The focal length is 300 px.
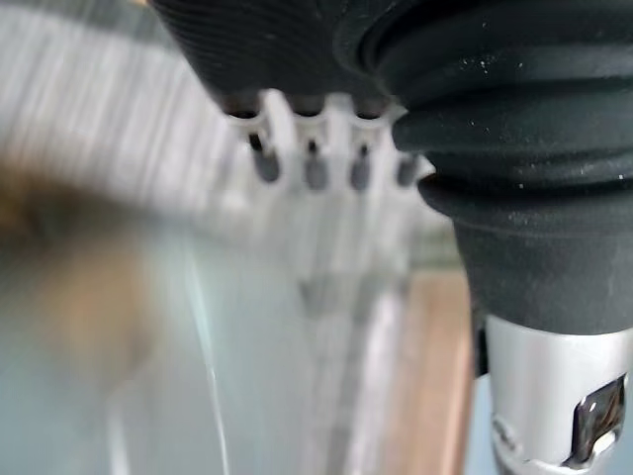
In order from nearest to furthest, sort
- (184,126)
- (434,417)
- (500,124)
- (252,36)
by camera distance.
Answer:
(500,124) → (252,36) → (434,417) → (184,126)

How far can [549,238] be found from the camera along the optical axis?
61 mm

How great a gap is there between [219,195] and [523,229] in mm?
479

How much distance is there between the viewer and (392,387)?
1.704 feet

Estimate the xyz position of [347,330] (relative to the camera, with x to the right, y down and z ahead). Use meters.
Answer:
(0.038, 0.141, 0.510)

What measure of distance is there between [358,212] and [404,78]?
1.547ft

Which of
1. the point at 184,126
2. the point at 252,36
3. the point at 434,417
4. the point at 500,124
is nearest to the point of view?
the point at 500,124

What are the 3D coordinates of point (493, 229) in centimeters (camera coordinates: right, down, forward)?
(3.7, -0.4, 6.7)

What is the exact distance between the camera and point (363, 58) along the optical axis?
0.068m

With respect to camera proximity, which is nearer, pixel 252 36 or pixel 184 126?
pixel 252 36

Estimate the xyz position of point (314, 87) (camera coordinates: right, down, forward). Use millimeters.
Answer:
(-4, -49, 92)

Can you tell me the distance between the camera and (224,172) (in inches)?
19.21

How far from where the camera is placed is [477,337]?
0.297 feet

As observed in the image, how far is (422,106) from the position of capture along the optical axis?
68mm

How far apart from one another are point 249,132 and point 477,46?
0.116 metres

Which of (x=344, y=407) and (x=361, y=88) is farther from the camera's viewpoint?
(x=344, y=407)

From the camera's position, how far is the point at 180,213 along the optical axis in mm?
466

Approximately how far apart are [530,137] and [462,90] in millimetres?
16

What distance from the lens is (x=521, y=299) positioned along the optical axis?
7.2 centimetres

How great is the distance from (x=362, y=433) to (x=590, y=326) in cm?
52.5

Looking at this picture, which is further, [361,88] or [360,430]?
[360,430]

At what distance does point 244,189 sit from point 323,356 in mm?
306

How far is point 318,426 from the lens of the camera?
0.485m
